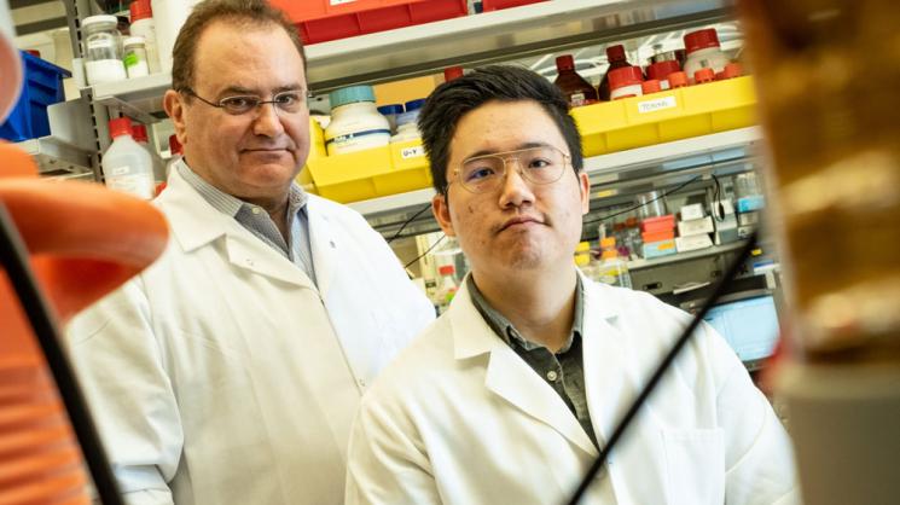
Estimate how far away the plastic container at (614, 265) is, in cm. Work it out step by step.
Edge pixels: (606, 236), (620, 287)
Actual size ≈ 15.0 cm
Size in pixels = √((620 − 606)² + (287 − 236)²) = 53 px
Focal length ≈ 910 px
Depth = focal length × actual size ÷ size in pixels = 910 × 15.0 ÷ 53 = 257.5 cm
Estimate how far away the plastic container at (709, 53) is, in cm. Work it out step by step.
Edge pixels: (694, 30), (694, 80)
Actual size ≈ 12.1 cm
Size in pixels = 80 − 30 = 50 px
Depth = focal length × actual size ÷ size in pixels = 910 × 12.1 ÷ 50 = 220.2 cm
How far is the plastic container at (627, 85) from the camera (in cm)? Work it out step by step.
Edge pixels: (607, 81), (643, 81)
Actual size ≈ 8.4 cm
Size in pixels = 643 − 607 = 36 px
Depth = focal length × actual size ÷ size in pixels = 910 × 8.4 ÷ 36 = 212.3 cm
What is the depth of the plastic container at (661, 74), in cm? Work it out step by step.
Edge pixels: (646, 69), (680, 69)
Actual size ≈ 8.2 cm
Size in pixels = 680 − 646 = 34 px
Depth = focal length × actual size ÷ size in pixels = 910 × 8.2 ÷ 34 = 219.5 cm
